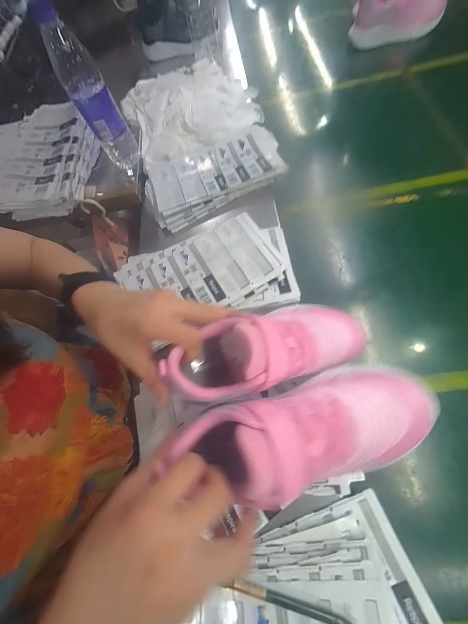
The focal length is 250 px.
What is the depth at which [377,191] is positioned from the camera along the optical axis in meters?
0.484

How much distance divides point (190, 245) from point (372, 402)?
358 millimetres

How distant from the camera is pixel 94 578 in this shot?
15.0cm

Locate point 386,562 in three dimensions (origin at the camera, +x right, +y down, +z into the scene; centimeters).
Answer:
(16.2, 26.5, 26.5)

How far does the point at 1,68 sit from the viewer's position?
1163mm

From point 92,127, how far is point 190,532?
59.7cm

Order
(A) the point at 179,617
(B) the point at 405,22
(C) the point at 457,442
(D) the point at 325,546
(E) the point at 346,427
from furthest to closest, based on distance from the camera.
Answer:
(B) the point at 405,22 > (C) the point at 457,442 > (D) the point at 325,546 > (E) the point at 346,427 > (A) the point at 179,617

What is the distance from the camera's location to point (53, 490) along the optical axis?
0.222 m

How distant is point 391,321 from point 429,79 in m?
0.636

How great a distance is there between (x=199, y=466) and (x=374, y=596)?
238 mm

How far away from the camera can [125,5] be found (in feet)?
5.249

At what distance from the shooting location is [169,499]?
6.57 inches

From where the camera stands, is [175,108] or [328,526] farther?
[175,108]

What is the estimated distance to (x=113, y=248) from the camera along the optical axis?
573 mm

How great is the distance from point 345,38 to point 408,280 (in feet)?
2.596

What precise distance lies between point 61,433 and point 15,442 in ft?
0.153

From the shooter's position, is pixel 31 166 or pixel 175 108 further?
pixel 175 108

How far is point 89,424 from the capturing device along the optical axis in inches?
10.84

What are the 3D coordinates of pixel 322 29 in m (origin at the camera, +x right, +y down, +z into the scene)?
(0.275, -0.883, 0.764)

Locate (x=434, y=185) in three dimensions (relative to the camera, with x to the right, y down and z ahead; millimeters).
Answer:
(370, -235, 456)

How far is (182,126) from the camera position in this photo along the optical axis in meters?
0.539

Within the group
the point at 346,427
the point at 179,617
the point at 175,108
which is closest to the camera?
the point at 179,617

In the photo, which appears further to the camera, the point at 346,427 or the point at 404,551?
the point at 404,551
